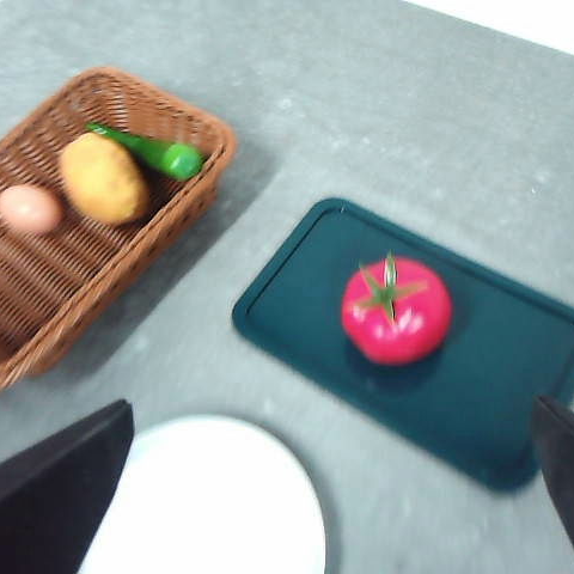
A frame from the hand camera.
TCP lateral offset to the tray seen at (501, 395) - 13 cm to the right
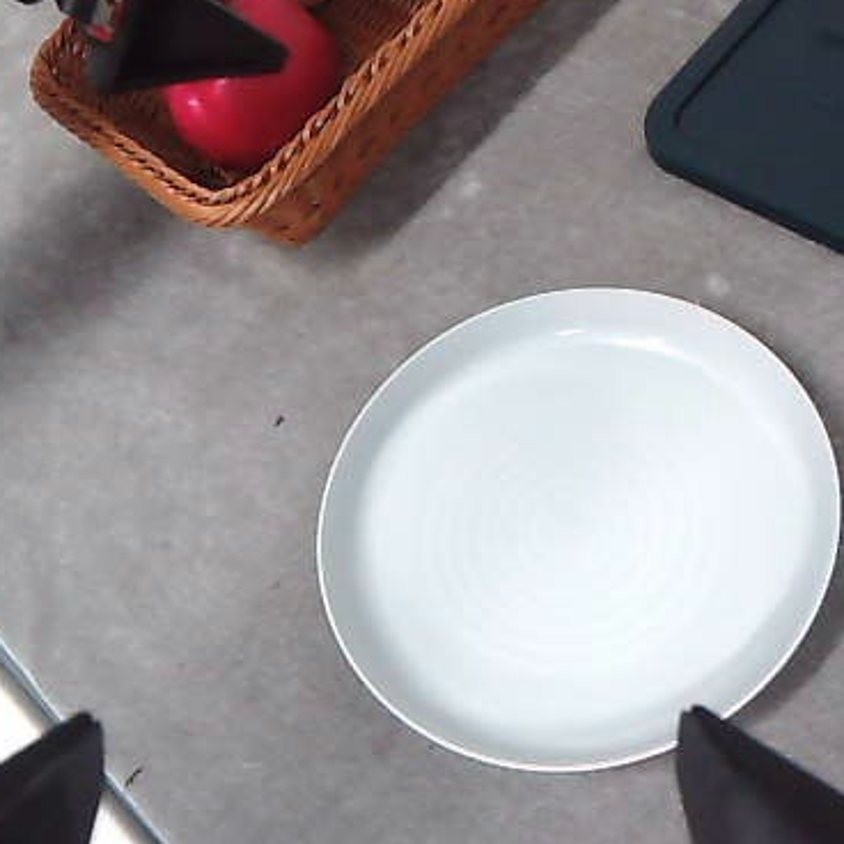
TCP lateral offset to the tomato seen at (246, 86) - 6 cm to the left
